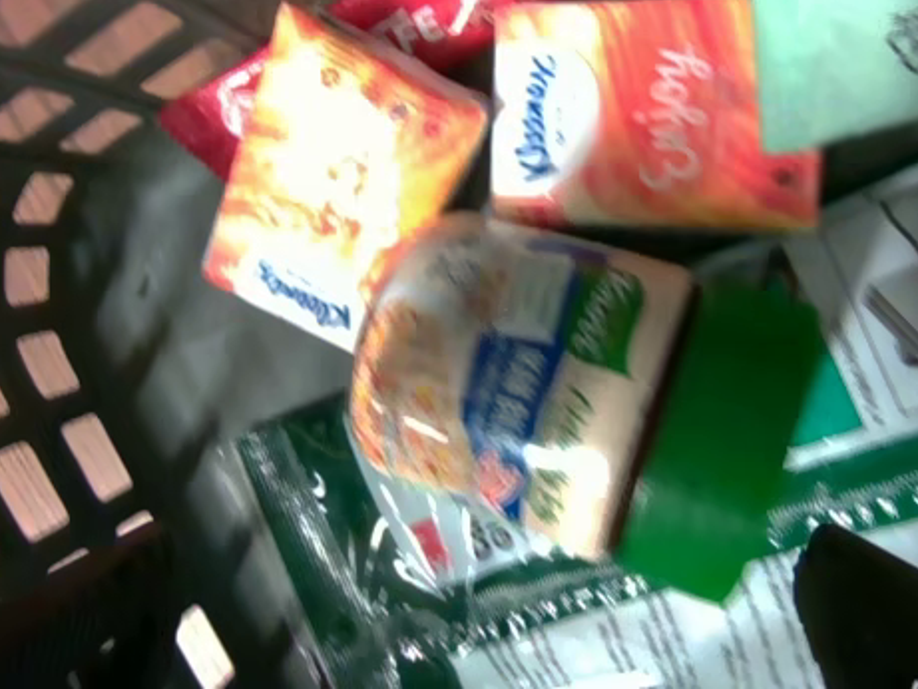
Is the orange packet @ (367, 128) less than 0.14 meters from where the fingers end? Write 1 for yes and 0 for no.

1

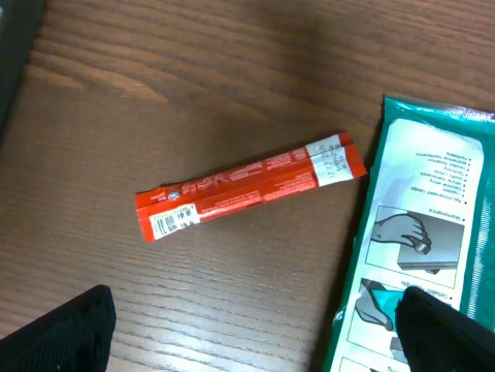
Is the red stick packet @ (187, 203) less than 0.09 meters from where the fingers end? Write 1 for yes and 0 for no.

0

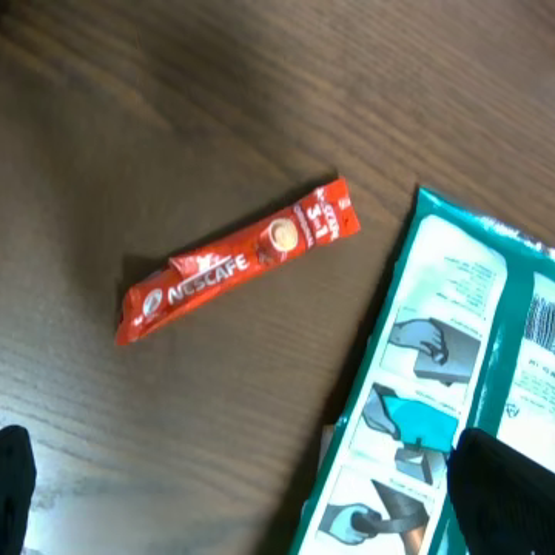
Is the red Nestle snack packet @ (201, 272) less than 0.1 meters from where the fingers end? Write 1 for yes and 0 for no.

0

